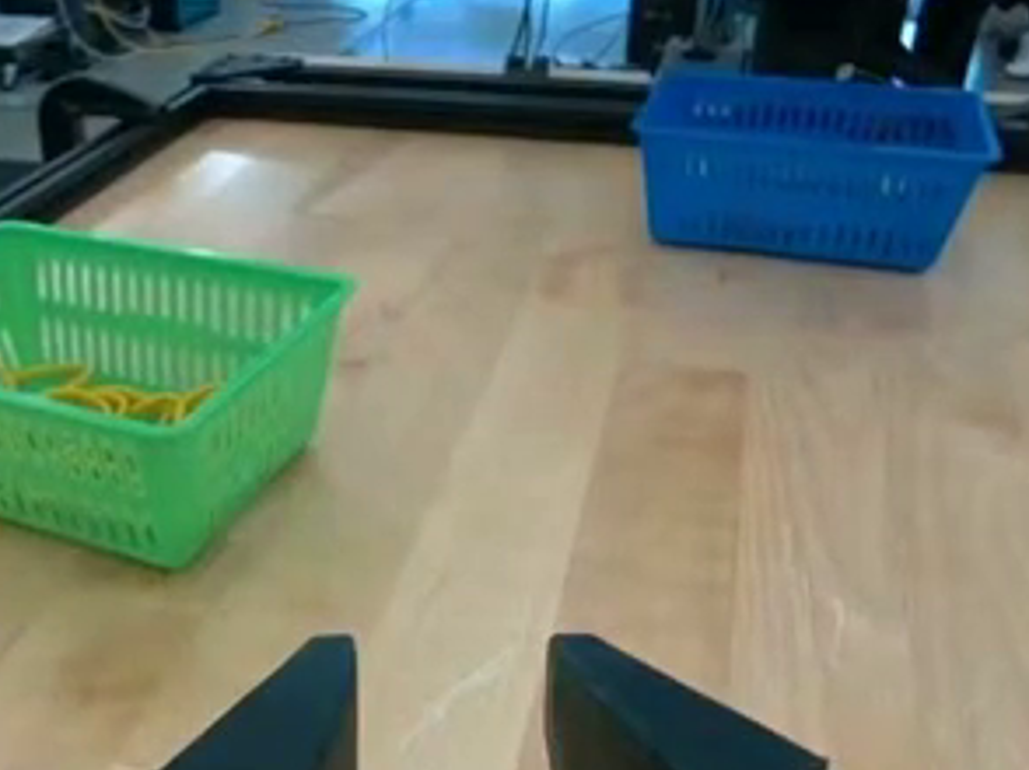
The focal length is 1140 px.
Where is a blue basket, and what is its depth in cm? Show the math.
Location: (817, 169)
Opposite edges: (643, 155), (974, 183)
Size in the image = sqrt((974 - 643)^2 + (183 - 155)^2) = 332 px
Actual size ≈ 13.8 cm
Depth = focal length * actual size / size in the image = 1140 * 13.8 / 332 = 47.4 cm
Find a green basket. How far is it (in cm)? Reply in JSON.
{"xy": [180, 320], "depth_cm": 40.4}
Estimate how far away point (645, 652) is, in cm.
30.3
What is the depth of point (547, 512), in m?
0.360
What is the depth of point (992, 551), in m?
0.336
